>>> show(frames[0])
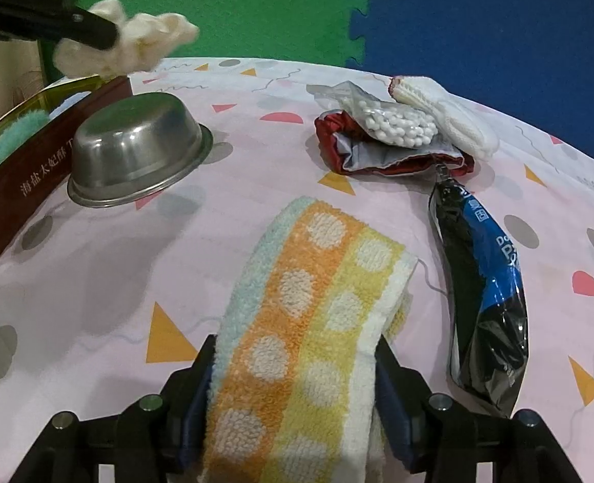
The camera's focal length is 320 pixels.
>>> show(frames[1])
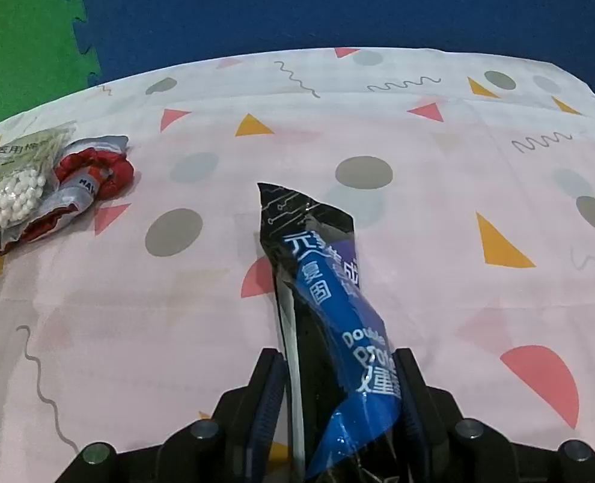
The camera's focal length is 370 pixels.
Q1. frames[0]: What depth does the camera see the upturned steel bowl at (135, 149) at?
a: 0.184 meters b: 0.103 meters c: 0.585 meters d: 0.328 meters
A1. a: 0.184 meters

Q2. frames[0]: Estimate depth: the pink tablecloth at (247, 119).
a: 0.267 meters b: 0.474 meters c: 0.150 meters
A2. a: 0.267 meters

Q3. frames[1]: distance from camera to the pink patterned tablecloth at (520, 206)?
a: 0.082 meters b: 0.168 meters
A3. b: 0.168 meters

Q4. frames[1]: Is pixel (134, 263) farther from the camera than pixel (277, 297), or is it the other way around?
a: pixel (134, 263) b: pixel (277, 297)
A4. a: pixel (134, 263)

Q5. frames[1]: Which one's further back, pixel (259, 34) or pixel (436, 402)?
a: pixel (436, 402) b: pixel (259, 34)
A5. b: pixel (259, 34)

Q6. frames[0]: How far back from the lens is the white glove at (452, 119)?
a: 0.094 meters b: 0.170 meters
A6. b: 0.170 meters

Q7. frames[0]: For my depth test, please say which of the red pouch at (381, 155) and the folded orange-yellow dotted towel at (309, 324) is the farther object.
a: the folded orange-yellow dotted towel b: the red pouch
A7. b: the red pouch

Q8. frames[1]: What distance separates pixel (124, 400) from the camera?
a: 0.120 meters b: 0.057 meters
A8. a: 0.120 meters

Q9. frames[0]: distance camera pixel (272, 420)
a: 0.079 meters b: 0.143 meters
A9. a: 0.079 meters

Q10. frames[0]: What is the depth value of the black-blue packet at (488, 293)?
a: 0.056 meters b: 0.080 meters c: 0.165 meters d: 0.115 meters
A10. d: 0.115 meters

